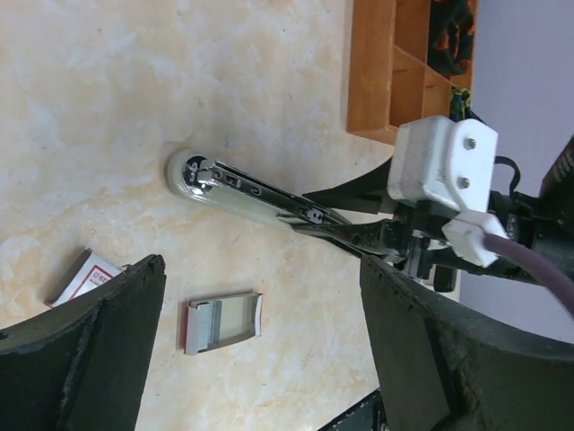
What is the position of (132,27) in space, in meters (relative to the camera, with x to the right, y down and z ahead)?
(-0.101, -0.123, 0.245)

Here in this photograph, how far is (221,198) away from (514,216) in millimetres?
195

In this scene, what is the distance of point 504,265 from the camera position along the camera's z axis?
10.06 inches

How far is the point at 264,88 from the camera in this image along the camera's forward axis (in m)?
0.339

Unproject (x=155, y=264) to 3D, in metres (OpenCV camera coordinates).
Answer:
(-0.046, 0.017, 0.134)

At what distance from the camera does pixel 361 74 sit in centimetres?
42.6

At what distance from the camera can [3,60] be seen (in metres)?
0.193

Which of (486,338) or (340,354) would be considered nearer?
(486,338)

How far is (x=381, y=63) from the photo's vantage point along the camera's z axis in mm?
409

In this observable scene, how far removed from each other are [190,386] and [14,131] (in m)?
0.220

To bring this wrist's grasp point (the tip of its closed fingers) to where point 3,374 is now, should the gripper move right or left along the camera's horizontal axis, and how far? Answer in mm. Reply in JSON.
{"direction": "left", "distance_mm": 31}

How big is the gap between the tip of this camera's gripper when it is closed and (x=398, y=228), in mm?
119

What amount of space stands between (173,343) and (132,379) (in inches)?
7.49

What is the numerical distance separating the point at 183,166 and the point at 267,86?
0.124 m

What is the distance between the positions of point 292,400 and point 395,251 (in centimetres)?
24.5

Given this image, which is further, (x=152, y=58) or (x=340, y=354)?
(x=340, y=354)

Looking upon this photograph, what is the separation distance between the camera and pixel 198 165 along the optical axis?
27.7 cm

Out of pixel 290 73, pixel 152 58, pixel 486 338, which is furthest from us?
pixel 290 73

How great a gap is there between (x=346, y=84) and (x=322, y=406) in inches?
14.34

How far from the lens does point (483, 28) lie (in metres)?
0.806

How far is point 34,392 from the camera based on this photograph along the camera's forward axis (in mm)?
60

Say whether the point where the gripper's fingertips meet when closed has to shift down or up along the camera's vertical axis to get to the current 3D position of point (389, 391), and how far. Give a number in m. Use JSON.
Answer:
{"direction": "down", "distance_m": 0.033}

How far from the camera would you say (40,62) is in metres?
0.207

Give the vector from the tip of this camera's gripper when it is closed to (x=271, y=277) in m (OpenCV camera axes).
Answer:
(-0.006, 0.038, 0.215)

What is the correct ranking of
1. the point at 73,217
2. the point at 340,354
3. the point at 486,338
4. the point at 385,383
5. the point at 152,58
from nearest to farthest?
the point at 486,338, the point at 385,383, the point at 73,217, the point at 152,58, the point at 340,354

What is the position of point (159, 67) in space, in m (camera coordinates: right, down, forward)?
(-0.089, -0.102, 0.261)

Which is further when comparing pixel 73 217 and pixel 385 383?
pixel 73 217
